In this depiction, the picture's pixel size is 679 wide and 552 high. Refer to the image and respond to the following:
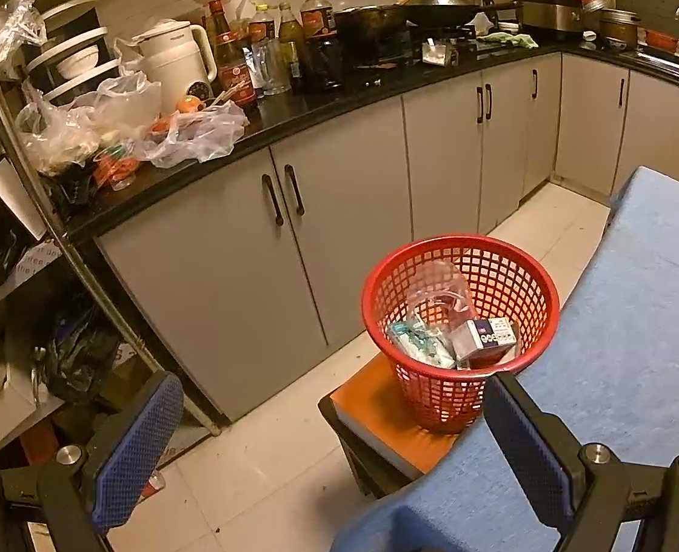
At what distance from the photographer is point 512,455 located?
0.286 ft

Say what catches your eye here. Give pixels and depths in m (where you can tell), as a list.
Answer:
- low orange-topped stool [382, 420]: 0.465 m
- clear plastic wrapper [440, 292]
- teal packet [416, 341]: 0.406 m
- round red plastic mesh basket [461, 332]

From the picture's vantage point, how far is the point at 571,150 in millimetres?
1575

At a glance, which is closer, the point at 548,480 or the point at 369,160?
the point at 548,480

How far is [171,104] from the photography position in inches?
29.73

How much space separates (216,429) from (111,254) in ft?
2.18

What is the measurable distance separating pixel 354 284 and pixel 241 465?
642 millimetres

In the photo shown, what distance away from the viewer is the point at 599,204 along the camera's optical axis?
1.57 meters

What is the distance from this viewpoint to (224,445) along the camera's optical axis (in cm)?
102.4

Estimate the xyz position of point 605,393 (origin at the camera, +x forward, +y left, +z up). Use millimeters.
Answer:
(255, -235, -104)

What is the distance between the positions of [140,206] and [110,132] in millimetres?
211

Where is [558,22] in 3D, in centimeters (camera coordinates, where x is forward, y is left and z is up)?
(118.3, -100.7, 114.1)

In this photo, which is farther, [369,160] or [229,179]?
[369,160]

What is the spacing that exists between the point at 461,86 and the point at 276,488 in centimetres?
129.4

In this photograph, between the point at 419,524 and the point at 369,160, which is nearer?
the point at 419,524

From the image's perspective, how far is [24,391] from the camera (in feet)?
2.01

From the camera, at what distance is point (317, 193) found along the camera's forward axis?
85.9cm

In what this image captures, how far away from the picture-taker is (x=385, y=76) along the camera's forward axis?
858 millimetres
